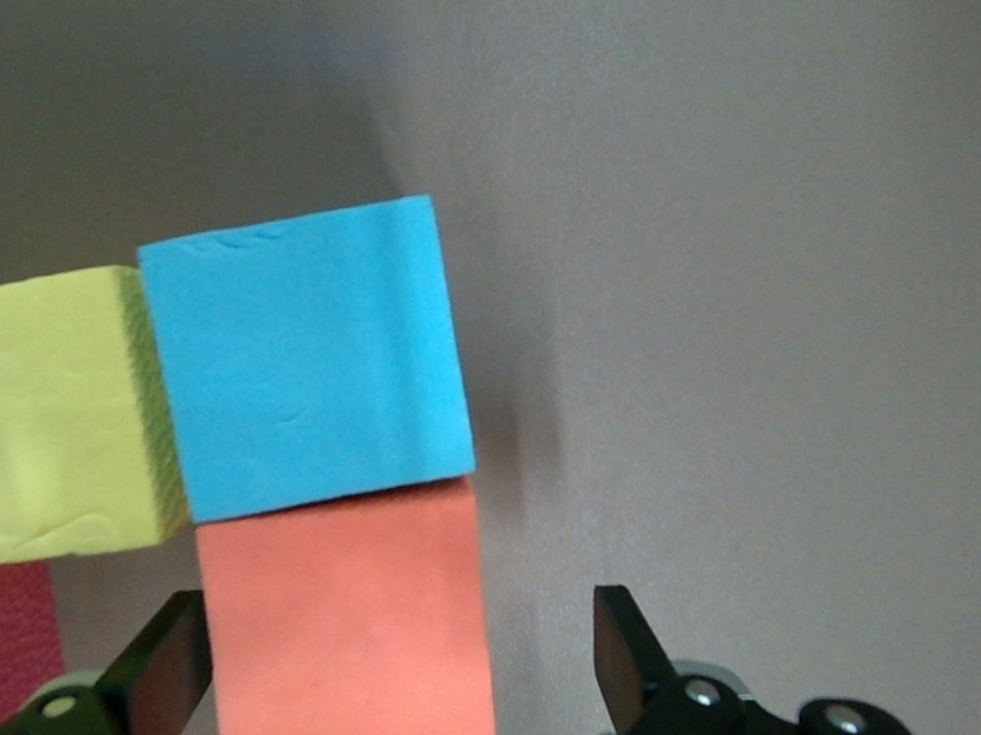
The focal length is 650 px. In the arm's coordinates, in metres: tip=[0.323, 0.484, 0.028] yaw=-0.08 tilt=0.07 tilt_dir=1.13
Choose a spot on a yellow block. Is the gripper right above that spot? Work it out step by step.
Yellow block: at (41, 456)
Where the gripper would land: (403, 596)
Offset right in the picture ≈ -0.073 m
Offset up in the picture ≈ 0.042 m
Picture right, in the arm's axes = (cos(yaw), sin(yaw)) = (cos(-0.08), sin(-0.08)) = (0.997, -0.080)
Picture up, in the arm's axes = (-sin(yaw), cos(yaw)) = (0.080, 0.997)
Move = offset right × picture right + offset up × picture up = -0.073 × (0.997, -0.080) + 0.042 × (0.080, 0.997) = (-0.069, 0.048) m
Target = tip + move = (0.323, 0.484) + (-0.069, 0.048) = (0.254, 0.532) m
Length of the move = √((-0.069)² + 0.048²) = 0.084 m
Lined up (within 0.02 m)? 0.084 ≥ 0.02, so no
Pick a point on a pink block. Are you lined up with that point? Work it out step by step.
Pink block: at (347, 608)
Where the gripper would land: (403, 596)
Offset right in the picture ≈ -0.011 m
Offset up in the picture ≈ 0.009 m
Picture right, in the arm's axes = (cos(yaw), sin(yaw)) = (cos(-0.08), sin(-0.08)) = (0.997, -0.080)
Picture up, in the arm's axes = (-sin(yaw), cos(yaw)) = (0.080, 0.997)
Move = offset right × picture right + offset up × picture up = -0.011 × (0.997, -0.080) + 0.009 × (0.080, 0.997) = (-0.010, 0.010) m
Target = tip + move = (0.323, 0.484) + (-0.010, 0.010) = (0.313, 0.494) m
Length of the move = √((-0.010)² + 0.010²) = 0.014 m
Lined up (within 0.02 m)? 0.014 < 0.02, so yes
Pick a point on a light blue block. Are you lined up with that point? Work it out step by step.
Light blue block: at (305, 330)
Where the gripper would land: (403, 596)
Offset right in the picture ≈ -0.018 m
Offset up in the picture ≈ 0.068 m
Picture right, in the arm's axes = (cos(yaw), sin(yaw)) = (cos(-0.08), sin(-0.08)) = (0.997, -0.080)
Picture up, in the arm's axes = (-sin(yaw), cos(yaw)) = (0.080, 0.997)
Move = offset right × picture right + offset up × picture up = -0.018 × (0.997, -0.080) + 0.068 × (0.080, 0.997) = (-0.013, 0.069) m
Target = tip + move = (0.323, 0.484) + (-0.013, 0.069) = (0.310, 0.553) m
Length of the move = √((-0.013)² + 0.069²) = 0.070 m
Lined up (within 0.02 m)? 0.070 ≥ 0.02, so no
